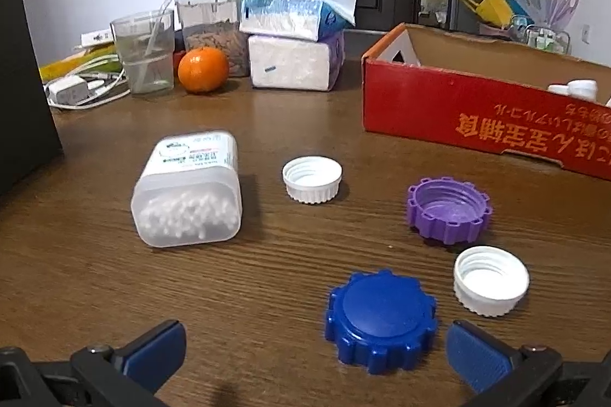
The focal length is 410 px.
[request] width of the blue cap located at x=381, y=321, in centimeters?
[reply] Looks like 5.2 centimeters.
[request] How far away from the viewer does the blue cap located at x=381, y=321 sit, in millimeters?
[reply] The blue cap located at x=381, y=321 sits about 178 millimeters away.
